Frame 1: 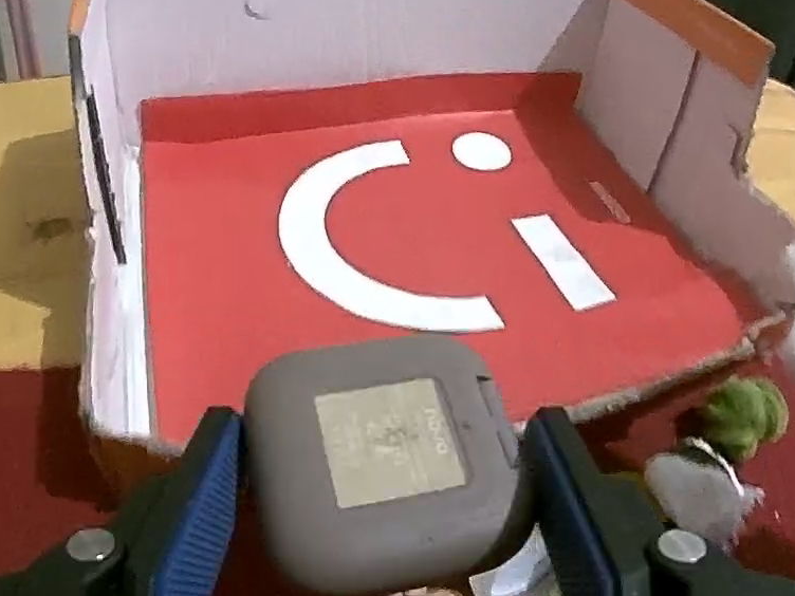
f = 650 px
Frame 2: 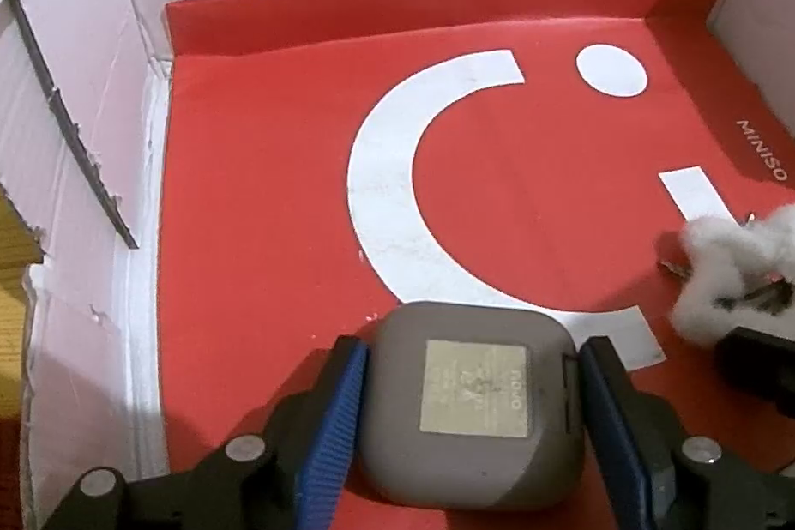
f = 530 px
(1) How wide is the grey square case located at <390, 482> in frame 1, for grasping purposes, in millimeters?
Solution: 47 mm.
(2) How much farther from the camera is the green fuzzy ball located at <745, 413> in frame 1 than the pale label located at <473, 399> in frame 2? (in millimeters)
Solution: 104 mm.
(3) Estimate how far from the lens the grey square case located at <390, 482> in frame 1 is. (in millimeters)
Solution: 103 mm.
